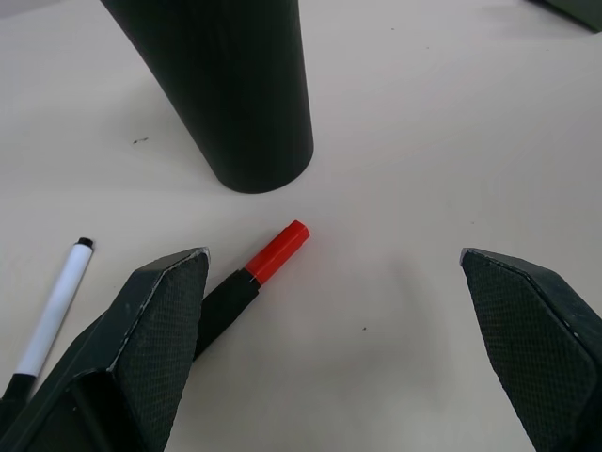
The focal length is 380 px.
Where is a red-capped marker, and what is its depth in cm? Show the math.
Location: (232, 296)
Opposite edges: (232, 274), (255, 297)
Size in the image = sqrt((255 - 232)**2 + (297 - 274)**2) = 33 px
Real size ~ 1.4 cm
Depth = focal length * real size / size in the image = 380 * 1.4 / 33 = 16.1 cm
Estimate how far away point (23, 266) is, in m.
0.19
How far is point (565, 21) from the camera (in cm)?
23.9
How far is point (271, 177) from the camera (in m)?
0.19
